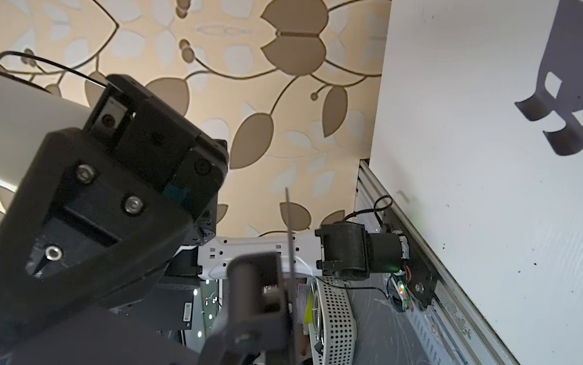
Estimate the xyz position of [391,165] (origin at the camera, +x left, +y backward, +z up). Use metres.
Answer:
(-0.191, -0.636, 0.028)

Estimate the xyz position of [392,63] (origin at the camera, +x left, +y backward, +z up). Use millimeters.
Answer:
(-189, -638, 204)

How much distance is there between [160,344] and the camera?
0.115 m

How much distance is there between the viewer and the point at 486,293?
0.359 meters

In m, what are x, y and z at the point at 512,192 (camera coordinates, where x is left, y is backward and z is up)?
(-0.216, -0.327, -0.010)

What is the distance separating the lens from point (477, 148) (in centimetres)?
38.1

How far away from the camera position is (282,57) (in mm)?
732

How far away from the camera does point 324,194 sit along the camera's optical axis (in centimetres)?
86.7

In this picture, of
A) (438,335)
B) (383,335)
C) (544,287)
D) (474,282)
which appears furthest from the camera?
(383,335)

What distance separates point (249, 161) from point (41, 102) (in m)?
0.664

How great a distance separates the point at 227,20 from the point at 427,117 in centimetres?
44.5

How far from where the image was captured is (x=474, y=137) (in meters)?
0.387

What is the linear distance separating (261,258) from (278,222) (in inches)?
31.69

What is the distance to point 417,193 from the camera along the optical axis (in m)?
0.524

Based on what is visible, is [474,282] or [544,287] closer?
[544,287]

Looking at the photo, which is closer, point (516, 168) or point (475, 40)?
point (516, 168)

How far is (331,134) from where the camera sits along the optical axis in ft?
2.640

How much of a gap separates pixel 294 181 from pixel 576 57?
66.4 cm

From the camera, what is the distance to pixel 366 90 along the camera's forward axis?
0.770m

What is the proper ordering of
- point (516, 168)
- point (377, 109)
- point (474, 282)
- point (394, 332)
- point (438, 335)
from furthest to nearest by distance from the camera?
1. point (377, 109)
2. point (394, 332)
3. point (438, 335)
4. point (474, 282)
5. point (516, 168)

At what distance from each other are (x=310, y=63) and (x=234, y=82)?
173 millimetres

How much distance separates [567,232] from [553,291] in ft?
0.160

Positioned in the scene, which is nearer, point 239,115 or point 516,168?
point 516,168
